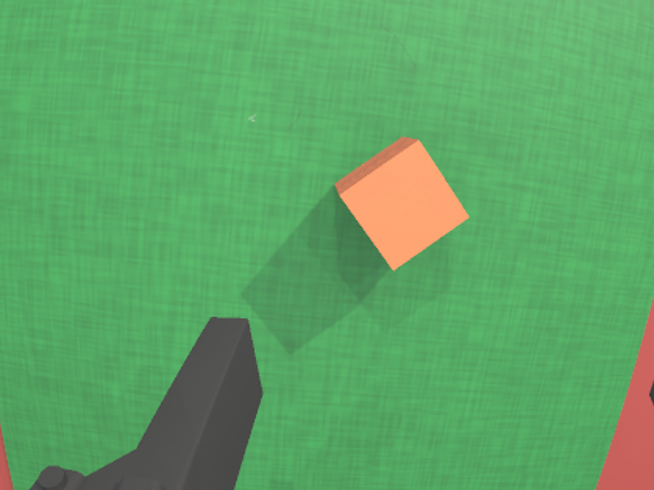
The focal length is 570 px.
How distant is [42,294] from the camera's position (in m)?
0.20

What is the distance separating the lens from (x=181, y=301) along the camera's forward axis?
0.21 meters

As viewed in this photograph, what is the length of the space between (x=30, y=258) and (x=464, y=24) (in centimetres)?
18.3

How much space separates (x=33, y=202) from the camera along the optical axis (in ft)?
0.65

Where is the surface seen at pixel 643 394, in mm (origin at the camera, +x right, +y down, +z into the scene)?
(146, 70, 229)

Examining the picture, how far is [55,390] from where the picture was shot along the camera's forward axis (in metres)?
0.21

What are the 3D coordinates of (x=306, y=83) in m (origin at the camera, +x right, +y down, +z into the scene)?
(-0.008, -0.056, 0.192)

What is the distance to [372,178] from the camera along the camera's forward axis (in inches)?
6.73

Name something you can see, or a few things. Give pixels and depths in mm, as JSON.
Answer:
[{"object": "cube", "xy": [401, 200], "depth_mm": 173}]

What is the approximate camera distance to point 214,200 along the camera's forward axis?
0.20 meters

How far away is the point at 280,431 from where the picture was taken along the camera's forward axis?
221mm

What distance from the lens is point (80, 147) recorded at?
193 millimetres

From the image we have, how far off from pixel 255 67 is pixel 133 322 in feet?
0.34
